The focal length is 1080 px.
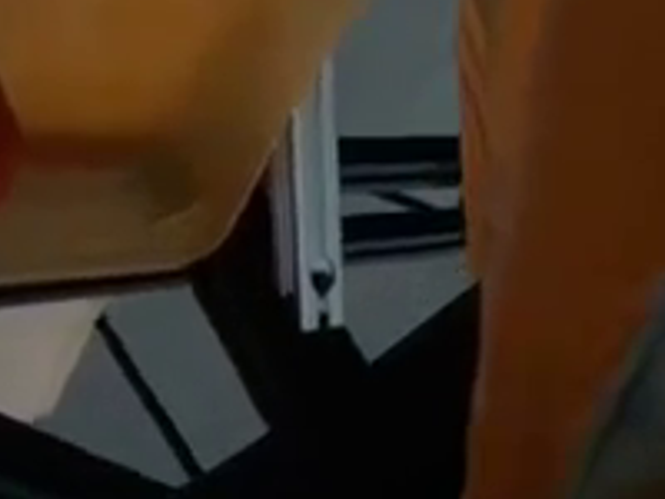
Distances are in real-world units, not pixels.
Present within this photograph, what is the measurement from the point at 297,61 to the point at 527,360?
0.342 meters

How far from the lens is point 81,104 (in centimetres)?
43.6

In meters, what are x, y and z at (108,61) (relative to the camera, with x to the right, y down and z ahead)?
(-0.079, -0.070, 0.426)

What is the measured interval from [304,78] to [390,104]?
0.150 metres

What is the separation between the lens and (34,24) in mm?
399

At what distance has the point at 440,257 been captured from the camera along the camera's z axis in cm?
65.1

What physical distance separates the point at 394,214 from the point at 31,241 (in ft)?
0.720

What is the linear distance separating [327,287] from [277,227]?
31 millimetres

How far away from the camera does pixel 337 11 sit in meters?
0.377

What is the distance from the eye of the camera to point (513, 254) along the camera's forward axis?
6.2 cm

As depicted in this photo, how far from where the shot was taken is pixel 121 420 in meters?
0.623

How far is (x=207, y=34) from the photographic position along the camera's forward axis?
0.429 meters

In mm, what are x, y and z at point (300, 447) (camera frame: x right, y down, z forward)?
(-1, 12, 72)

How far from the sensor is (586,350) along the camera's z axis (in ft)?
0.195

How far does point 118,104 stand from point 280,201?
71 mm

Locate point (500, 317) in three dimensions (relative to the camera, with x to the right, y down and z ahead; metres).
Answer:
(0.010, 0.004, 0.064)

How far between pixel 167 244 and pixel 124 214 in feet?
0.064

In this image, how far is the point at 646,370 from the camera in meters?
0.058
